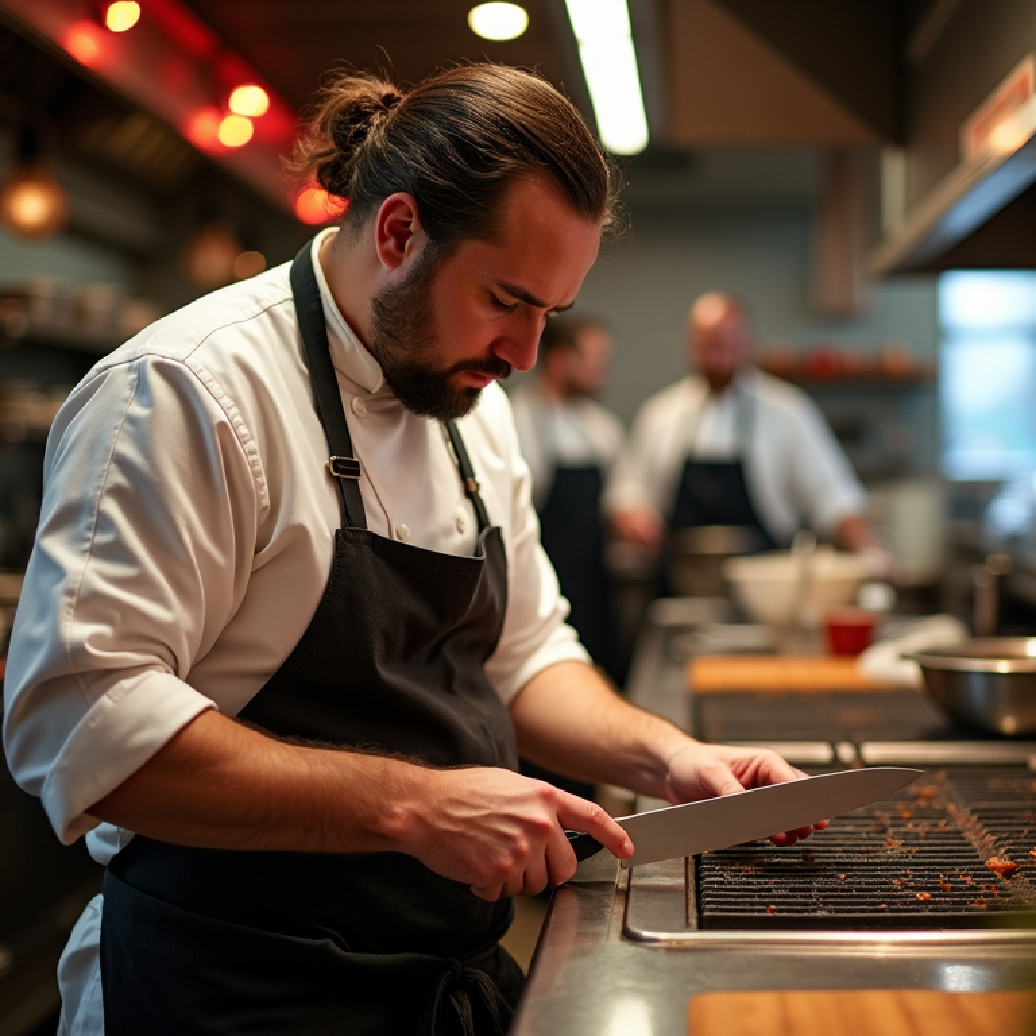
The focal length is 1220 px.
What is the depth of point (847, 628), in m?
2.521
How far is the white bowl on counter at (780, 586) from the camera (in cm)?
276.9
